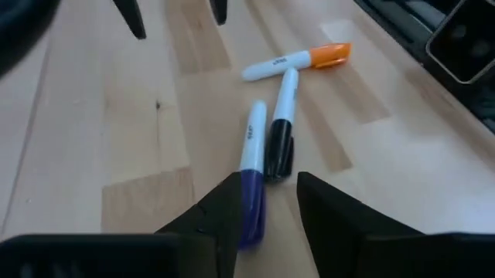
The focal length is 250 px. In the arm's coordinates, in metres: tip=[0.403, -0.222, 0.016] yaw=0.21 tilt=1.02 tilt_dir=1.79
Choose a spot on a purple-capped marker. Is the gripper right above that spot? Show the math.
Purple-capped marker: at (251, 167)
Where the gripper would land: (270, 203)
Offset right in the picture ~ -0.009 m
Offset up in the picture ~ 0.015 m
Picture right, in the arm's axes = (cos(yaw), sin(yaw)) = (cos(0.21), sin(0.21)) = (0.978, 0.208)
Picture up, in the arm's axes = (-sin(yaw), cos(yaw)) = (-0.208, 0.978)
Move = offset right * picture right + offset up * picture up = -0.009 * (0.978, 0.208) + 0.015 * (-0.208, 0.978) = (-0.012, 0.013) m
Goal = tip + move = (0.403, -0.222) + (-0.012, 0.013) = (0.391, -0.209) m
Distance to move = sqrt((-0.012)**2 + 0.013**2) = 0.018 m
Lined up (within 0.02 m)? 0.018 < 0.02, so yes
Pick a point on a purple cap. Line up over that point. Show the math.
Purple cap: at (251, 220)
Where the gripper would land: (270, 203)
Offset right in the picture ~ -0.010 m
Offset up in the picture ~ -0.011 m
Picture right, in the arm's axes = (cos(yaw), sin(yaw)) = (cos(0.21), sin(0.21)) = (0.978, 0.208)
Picture up, in the arm's axes = (-sin(yaw), cos(yaw)) = (-0.208, 0.978)
Move = offset right * picture right + offset up * picture up = -0.010 * (0.978, 0.208) + (-0.011) * (-0.208, 0.978) = (-0.007, -0.013) m
Goal = tip + move = (0.403, -0.222) + (-0.007, -0.013) = (0.396, -0.235) m
Distance to move = sqrt((-0.007)**2 + (-0.013)**2) = 0.015 m
Lined up already (within 0.02 m)? 0.015 < 0.02, so yes
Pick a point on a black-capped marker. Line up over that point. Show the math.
Black-capped marker: at (280, 123)
Where the gripper would land: (270, 203)
Offset right in the picture ~ 0.007 m
Offset up in the picture ~ 0.044 m
Picture right, in the arm's axes = (cos(yaw), sin(yaw)) = (cos(0.21), sin(0.21)) = (0.978, 0.208)
Picture up, in the arm's axes = (-sin(yaw), cos(yaw)) = (-0.208, 0.978)
Move = offset right * picture right + offset up * picture up = 0.007 * (0.978, 0.208) + 0.044 * (-0.208, 0.978) = (-0.002, 0.044) m
Goal = tip + move = (0.403, -0.222) + (-0.002, 0.044) = (0.401, -0.178) m
Distance to move = sqrt((-0.002)**2 + 0.044**2) = 0.044 m
Lined up already (within 0.02 m)? 0.044 >= 0.02, so no
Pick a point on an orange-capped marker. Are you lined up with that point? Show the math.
Orange-capped marker: at (298, 62)
Where the gripper would land: (270, 203)
Offset right in the picture ~ 0.024 m
Offset up in the picture ~ 0.101 m
Picture right, in the arm's axes = (cos(yaw), sin(yaw)) = (cos(0.21), sin(0.21)) = (0.978, 0.208)
Picture up, in the arm's axes = (-sin(yaw), cos(yaw)) = (-0.208, 0.978)
Move = offset right * picture right + offset up * picture up = 0.024 * (0.978, 0.208) + 0.101 * (-0.208, 0.978) = (0.002, 0.104) m
Goal = tip + move = (0.403, -0.222) + (0.002, 0.104) = (0.405, -0.118) m
Distance to move = sqrt(0.002**2 + 0.104**2) = 0.104 m
Lined up (within 0.02 m)? 0.104 >= 0.02, so no
